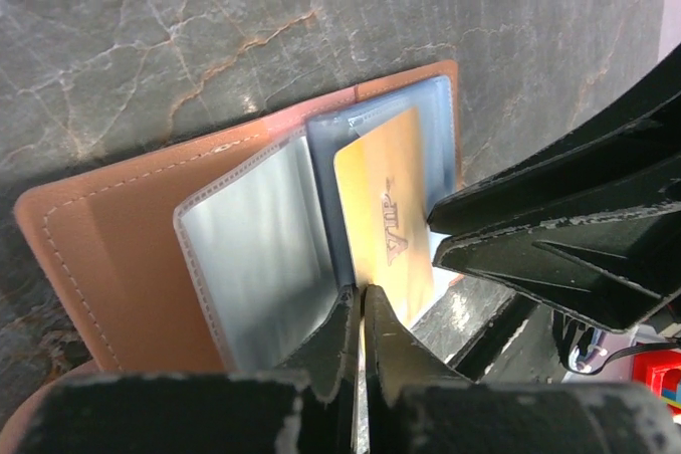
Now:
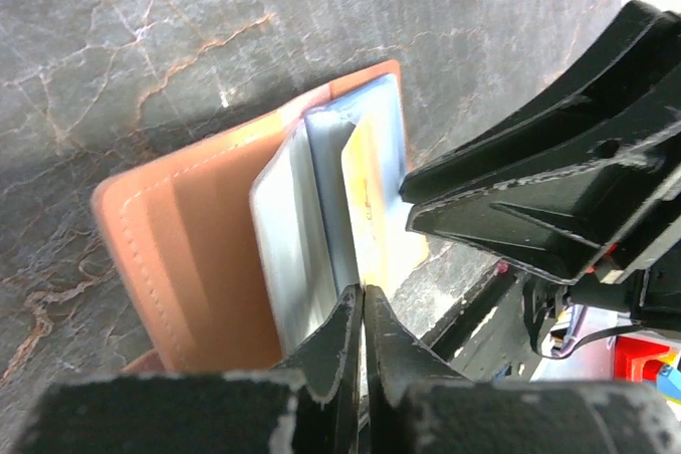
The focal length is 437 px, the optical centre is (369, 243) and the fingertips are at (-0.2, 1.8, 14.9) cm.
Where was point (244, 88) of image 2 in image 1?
[286, 93]
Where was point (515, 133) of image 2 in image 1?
[567, 160]
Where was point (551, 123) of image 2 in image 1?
[611, 150]
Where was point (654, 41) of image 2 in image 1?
out of view
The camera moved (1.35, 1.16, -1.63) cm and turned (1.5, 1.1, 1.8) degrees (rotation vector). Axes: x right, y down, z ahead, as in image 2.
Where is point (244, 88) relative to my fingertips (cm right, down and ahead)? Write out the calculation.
In image 1: (286, 93)
Lens distortion: small
Corrected for the turn = (286, 93) rotated by (-1.5, -1.1, -1.8) degrees = (274, 108)
Shift in x = 274 - 244 = 30 px
Pixels from centre = 274 - 369 = -95 px
Depth = (focal length · move right - pixels from centre · move ahead) / shift = (437 · 1.35 - (-95) · (-1.63)) / 30 = (589.95 - 154.85) / 30 = 435.1 / 30 = 14.5 cm
Right of the camera = (x - centre x) · depth / focal length = (244 - 369) · 14.5 / 437 = -4.1 cm
Down from the camera = (y - centre y) · depth / focal length = (88 - 243) · 14.5 / 437 = -5.1 cm
Offset = (right, down, depth) - fingertips = (-4.1, -5.1, 14.5) - (-0.2, 1.8, 14.9) = (-3.9, -6.9, -0.4) cm
Between the fingers? no
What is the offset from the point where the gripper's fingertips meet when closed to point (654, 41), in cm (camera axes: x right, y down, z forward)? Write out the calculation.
In image 1: out of view, so can't triangulate
Depth by eye ≈ 16.4 cm
Right of the camera ≈ 10.8 cm
Down from the camera ≈ -7.7 cm
Offset = (right, down, depth) - fingertips = (10.8, -7.7, 16.4) - (-0.2, 1.8, 14.9) = (11.0, -9.5, 1.5) cm
Between the fingers? no
